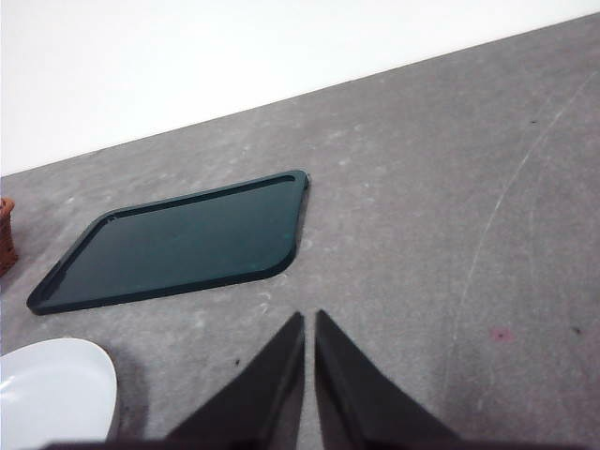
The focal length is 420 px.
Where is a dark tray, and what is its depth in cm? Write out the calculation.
Position in the image: (178, 242)
Opposite edges: (45, 276), (303, 219)
Size in pixels = √((303 - 45)² + (276 - 219)²) = 264 px
Physical size ≈ 27.0 cm
Distance = focal length × physical size / size in pixels = 420 × 27.0 / 264 = 43.0 cm
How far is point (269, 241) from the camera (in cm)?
36.4
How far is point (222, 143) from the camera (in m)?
0.615
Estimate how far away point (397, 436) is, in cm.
6.7
